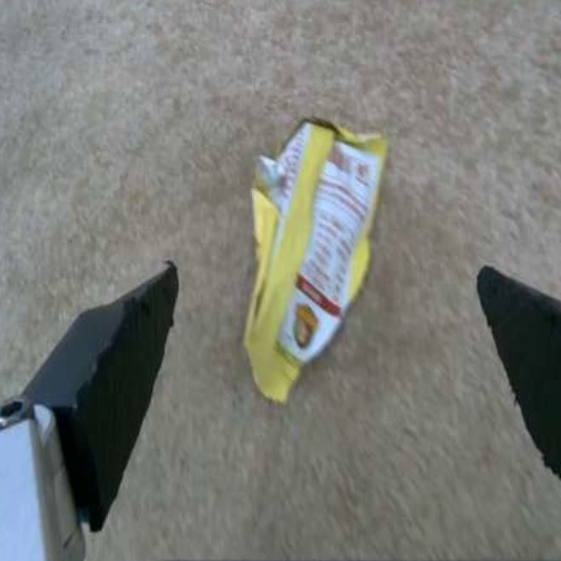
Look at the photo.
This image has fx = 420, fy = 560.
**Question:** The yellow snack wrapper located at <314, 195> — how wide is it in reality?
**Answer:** 5.4 cm

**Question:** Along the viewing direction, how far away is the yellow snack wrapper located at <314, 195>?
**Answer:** 19.5 cm

